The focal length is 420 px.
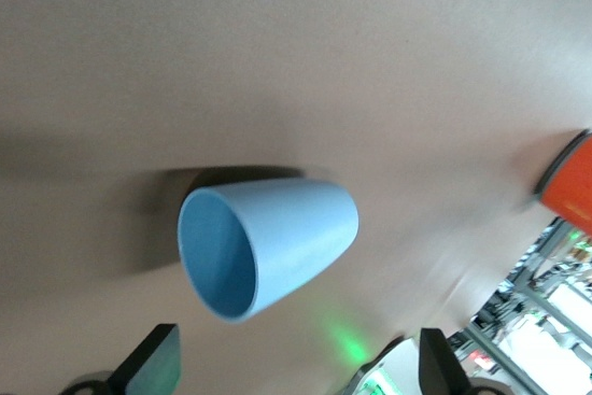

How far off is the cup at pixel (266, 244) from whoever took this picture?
21.1cm.
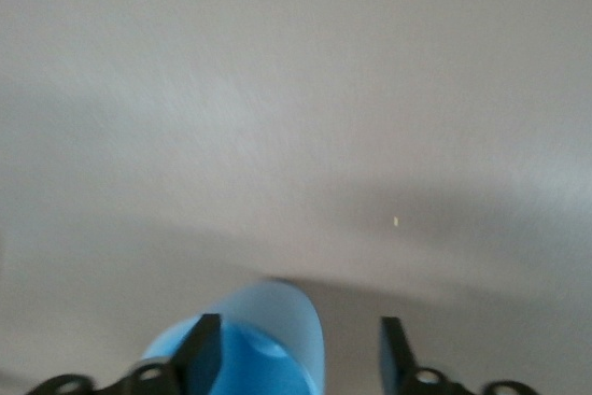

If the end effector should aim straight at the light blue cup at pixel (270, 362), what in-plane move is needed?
Left 2.5cm and down 5.4cm.
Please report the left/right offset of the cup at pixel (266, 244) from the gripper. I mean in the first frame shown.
Left 2.0cm.
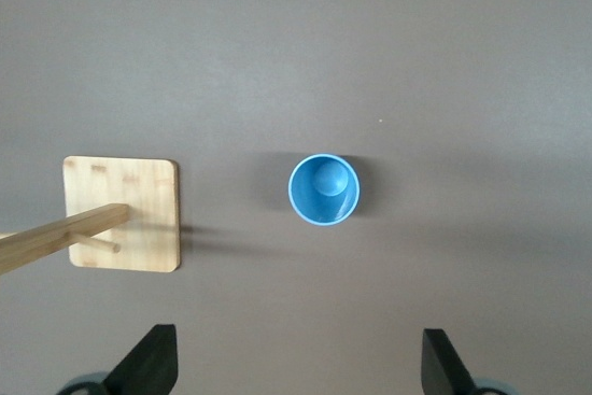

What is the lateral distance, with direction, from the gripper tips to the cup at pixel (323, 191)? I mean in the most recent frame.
Right 0.6cm.
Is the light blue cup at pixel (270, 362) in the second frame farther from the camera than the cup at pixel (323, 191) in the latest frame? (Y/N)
N.
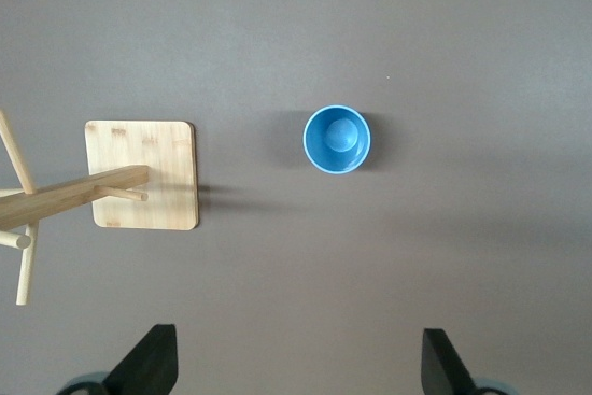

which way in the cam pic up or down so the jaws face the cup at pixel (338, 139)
Up.
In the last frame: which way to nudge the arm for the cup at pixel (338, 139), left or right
Right.
